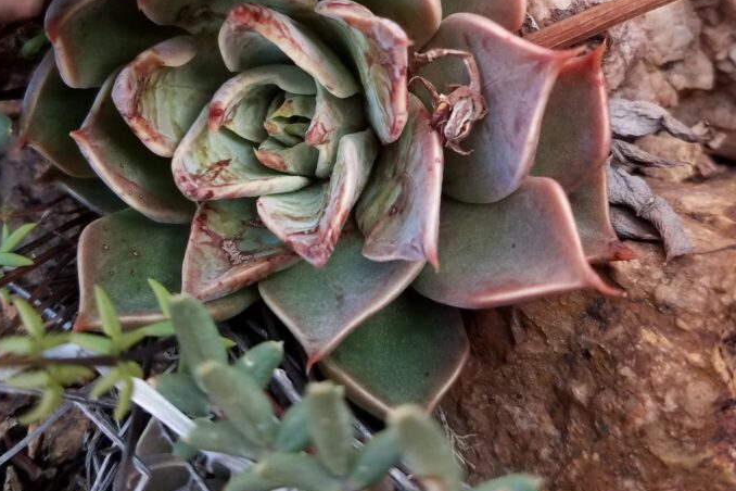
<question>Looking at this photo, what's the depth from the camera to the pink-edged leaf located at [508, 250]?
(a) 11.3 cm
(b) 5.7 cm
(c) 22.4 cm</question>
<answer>c</answer>
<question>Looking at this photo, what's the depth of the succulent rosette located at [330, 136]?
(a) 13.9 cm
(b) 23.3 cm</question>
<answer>b</answer>
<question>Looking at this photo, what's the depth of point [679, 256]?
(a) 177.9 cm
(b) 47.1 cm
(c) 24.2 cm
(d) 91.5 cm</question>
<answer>c</answer>
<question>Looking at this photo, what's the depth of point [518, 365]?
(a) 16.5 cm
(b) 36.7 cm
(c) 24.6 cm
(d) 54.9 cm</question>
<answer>c</answer>
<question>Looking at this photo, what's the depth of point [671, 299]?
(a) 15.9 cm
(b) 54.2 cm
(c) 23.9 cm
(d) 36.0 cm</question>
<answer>c</answer>
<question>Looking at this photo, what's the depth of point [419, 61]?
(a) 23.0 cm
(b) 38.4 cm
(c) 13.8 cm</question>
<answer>a</answer>
